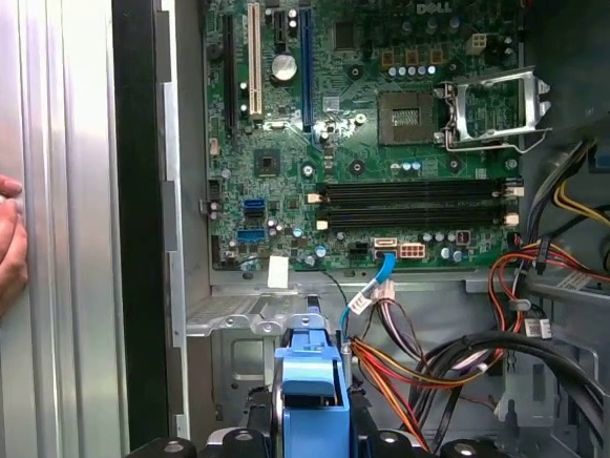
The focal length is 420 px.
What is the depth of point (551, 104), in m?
0.291
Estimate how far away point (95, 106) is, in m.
0.365
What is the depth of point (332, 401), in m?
0.141
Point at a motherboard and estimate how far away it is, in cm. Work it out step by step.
Location: (340, 167)
Endpoints: (207, 135), (491, 135)
Apparent size = 491 - 207 = 284 px
Physical size ≈ 21.9 cm
Distance from the camera = focal length × physical size / apparent size = 420 × 21.9 / 284 = 32.4 cm
